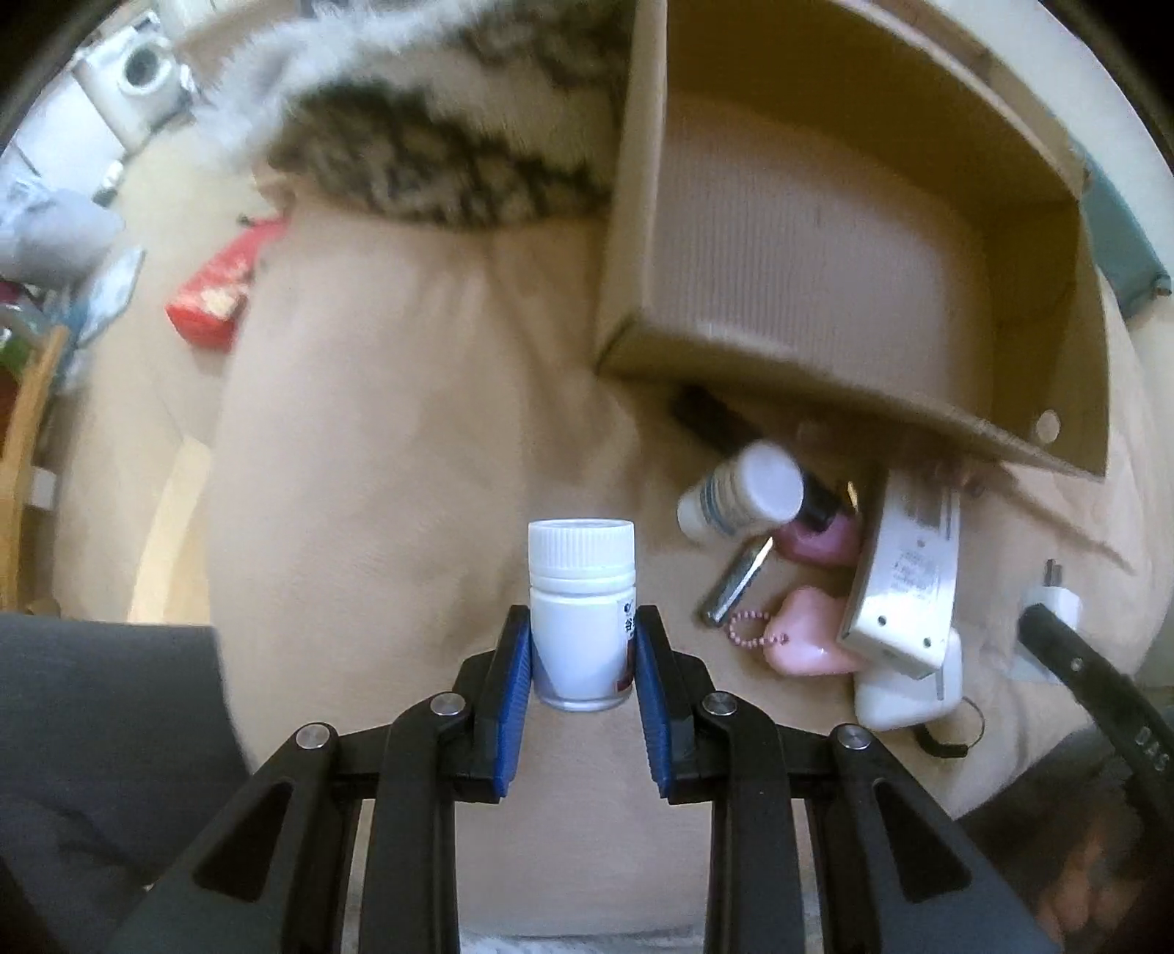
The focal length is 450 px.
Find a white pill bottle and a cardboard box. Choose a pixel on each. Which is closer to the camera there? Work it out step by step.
White pill bottle: pixel (580, 561), depth ≈ 9.8 cm
Cardboard box: pixel (837, 220), depth ≈ 16.4 cm
Depths: 9.8 < 16.4
Answer: white pill bottle
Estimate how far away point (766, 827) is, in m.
0.045
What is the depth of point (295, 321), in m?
0.153
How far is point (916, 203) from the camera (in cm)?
16.3
